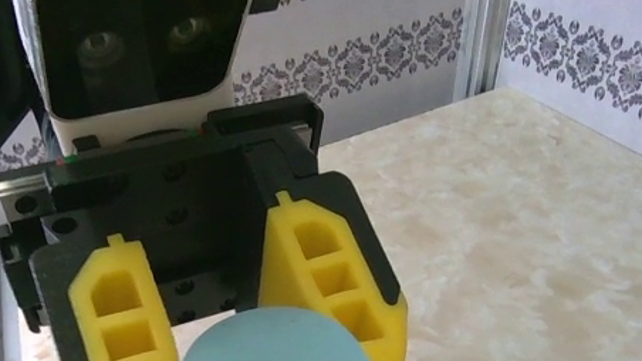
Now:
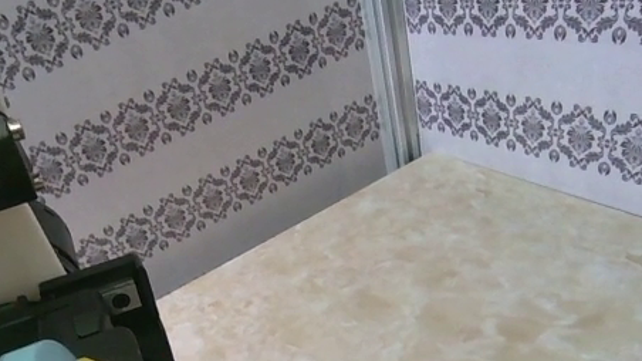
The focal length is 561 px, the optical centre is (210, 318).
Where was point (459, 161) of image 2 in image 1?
[534, 101]
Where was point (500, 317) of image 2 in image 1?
[552, 270]
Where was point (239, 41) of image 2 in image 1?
out of view
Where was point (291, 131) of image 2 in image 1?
[368, 33]
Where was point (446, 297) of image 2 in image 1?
[499, 240]
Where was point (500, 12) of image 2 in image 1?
out of view
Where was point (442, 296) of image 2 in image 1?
[495, 238]
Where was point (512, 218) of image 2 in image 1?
[581, 172]
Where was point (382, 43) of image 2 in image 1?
out of view
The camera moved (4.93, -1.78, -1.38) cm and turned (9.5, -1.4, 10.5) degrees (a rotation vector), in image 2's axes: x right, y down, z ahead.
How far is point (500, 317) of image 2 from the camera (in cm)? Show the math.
Match in image 1: (552, 270)
Lens distortion: small
With the camera's turn undone = (552, 270) rotated by (-9.5, 1.4, -10.5) degrees = (561, 299)
Parallax in x = 561 − 500 = 61 px
Pixels from centre = 561 − 210 = 351 px
Depth = (focal length × move right − pixels from centre × move ahead) / parallax = (561 × 4.93 − 351 × (-1.38)) / 61 = (2765.73 − (-484.38)) / 61 = 3250.11 / 61 = 53.3 cm
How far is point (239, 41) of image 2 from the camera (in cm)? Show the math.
Match in image 1: out of view, so can't triangulate
Estimated depth ≈ 70.0 cm
